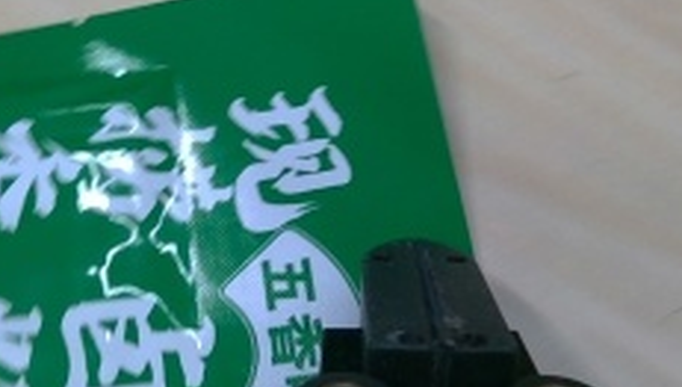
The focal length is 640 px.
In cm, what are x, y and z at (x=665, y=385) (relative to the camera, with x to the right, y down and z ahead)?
(5.9, 3.5, 11.2)

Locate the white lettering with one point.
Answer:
(143, 196)

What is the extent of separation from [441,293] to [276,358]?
0.043 metres

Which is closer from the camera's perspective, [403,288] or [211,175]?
[403,288]

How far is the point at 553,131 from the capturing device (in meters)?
0.137

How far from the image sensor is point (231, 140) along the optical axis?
0.441 feet

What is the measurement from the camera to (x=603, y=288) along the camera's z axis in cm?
12.1

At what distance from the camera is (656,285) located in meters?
0.121

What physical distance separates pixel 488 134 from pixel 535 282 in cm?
3.4

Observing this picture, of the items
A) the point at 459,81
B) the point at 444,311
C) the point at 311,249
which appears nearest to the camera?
the point at 444,311

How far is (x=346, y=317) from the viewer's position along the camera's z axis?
0.100 meters

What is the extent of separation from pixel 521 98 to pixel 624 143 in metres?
0.023

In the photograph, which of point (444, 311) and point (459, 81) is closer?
point (444, 311)

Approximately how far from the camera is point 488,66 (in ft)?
0.475

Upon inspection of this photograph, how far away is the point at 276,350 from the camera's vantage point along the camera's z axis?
0.113 meters

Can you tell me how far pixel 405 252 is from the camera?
0.318 ft

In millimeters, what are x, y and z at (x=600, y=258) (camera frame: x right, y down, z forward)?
(51, 13, 124)
